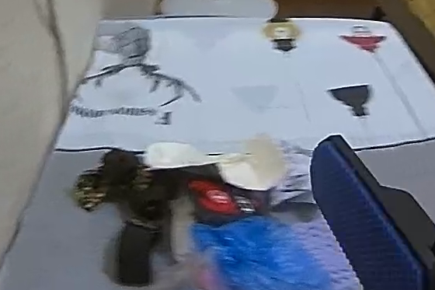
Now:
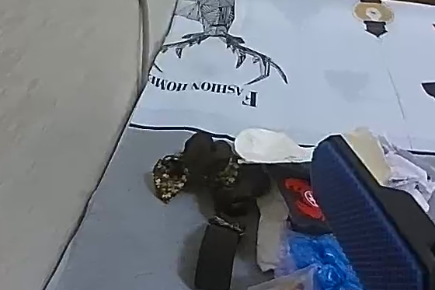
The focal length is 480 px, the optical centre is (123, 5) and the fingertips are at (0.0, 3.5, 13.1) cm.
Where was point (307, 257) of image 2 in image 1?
[207, 242]
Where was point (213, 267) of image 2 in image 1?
[133, 262]
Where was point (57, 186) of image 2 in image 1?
out of view
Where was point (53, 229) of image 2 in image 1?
out of view
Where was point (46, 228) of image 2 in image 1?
out of view
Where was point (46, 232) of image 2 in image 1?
out of view
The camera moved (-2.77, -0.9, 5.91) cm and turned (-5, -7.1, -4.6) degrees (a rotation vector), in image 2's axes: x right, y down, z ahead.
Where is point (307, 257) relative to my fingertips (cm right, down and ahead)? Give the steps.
In image 1: (207, 242)
Lens distortion: too large to triangulate
Depth by eye ~ 24.8 cm
Right of the camera ~ 11.2 cm
Down from the camera ~ 15.3 cm
Offset = (right, down, depth) - fingertips = (11.2, 15.3, 24.8) - (0.0, 3.5, 13.1) = (11.2, 11.8, 11.7) cm
Would closing now pinch that exact spot? no
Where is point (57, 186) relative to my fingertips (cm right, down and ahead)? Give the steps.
In image 1: out of view, so can't triangulate
Depth by eye ~ 31.7 cm
Right of the camera ~ -4.6 cm
Down from the camera ~ 12.6 cm
Offset = (right, down, depth) - fingertips = (-4.6, 12.6, 31.7) - (0.0, 3.5, 13.1) = (-4.6, 9.1, 18.6) cm
Would closing now pinch that exact spot? no
